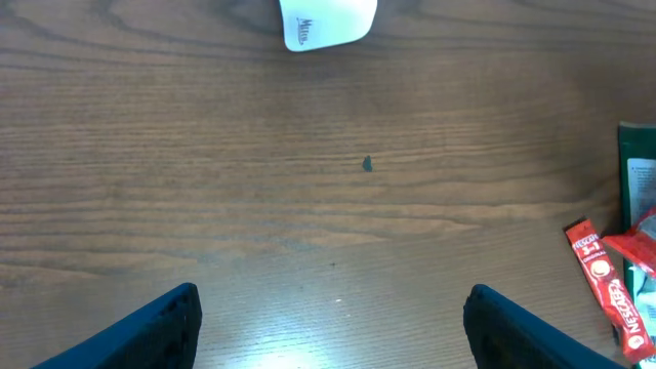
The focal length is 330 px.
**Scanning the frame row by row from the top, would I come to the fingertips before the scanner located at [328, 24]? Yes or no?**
No.

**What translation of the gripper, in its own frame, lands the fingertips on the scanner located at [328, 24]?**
0.1 in left / 2.8 in up / 10.6 in forward.

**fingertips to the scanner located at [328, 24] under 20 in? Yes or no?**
Yes.

